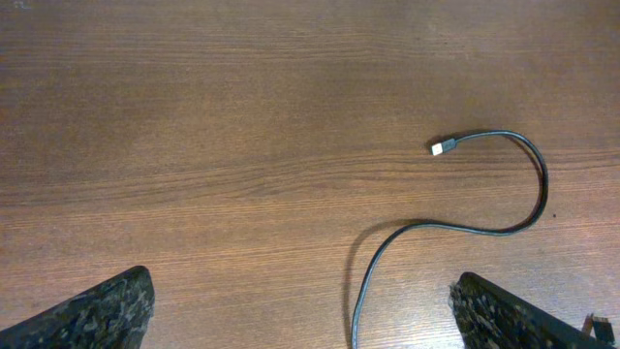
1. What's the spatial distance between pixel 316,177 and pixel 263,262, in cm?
About 10.9cm
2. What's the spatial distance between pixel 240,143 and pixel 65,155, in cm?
About 18.7cm
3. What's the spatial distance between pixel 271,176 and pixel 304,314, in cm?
About 14.9cm
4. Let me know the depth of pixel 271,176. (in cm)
About 35.4cm
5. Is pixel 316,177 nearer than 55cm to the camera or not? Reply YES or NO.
YES
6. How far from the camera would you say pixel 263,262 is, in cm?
About 32.7cm
